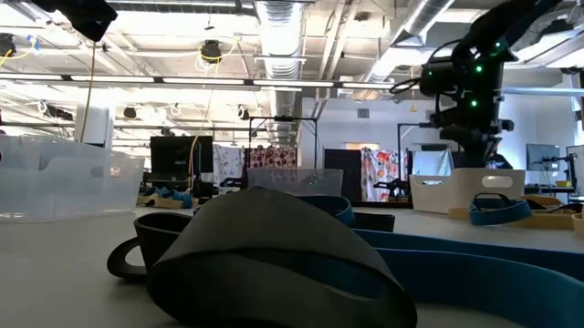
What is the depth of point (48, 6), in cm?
40.2
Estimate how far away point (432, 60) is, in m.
0.590
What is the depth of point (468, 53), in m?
0.532
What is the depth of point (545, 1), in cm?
46.1
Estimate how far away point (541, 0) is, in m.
0.460
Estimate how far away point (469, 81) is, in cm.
52.7
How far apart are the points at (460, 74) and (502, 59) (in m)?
0.069
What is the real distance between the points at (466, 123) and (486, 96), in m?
0.055
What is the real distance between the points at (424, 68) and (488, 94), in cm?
12.5
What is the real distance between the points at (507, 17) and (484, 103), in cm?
13.7
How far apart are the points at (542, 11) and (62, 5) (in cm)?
70.1
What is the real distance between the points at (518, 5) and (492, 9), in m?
0.036
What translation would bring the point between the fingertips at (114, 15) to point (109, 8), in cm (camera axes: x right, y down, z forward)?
-0.3, -0.6, -0.5
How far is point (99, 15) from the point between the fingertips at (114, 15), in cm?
1.8
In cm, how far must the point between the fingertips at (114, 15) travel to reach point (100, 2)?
2.0
